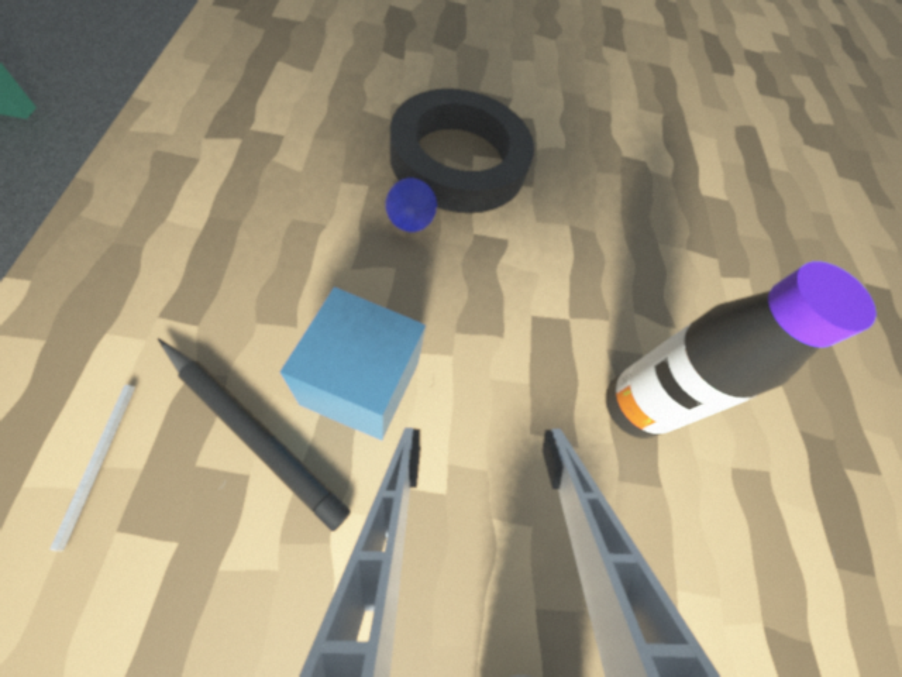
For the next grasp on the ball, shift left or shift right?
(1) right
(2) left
2

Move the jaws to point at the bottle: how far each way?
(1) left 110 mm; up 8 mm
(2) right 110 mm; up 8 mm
2

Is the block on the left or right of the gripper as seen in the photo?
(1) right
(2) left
2

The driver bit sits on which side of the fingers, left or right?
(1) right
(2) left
2

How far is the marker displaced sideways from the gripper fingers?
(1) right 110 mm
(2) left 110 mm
2

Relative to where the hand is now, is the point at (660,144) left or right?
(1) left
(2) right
2

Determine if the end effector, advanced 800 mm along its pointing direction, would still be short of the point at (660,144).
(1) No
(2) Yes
1

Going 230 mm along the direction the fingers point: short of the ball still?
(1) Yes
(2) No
2

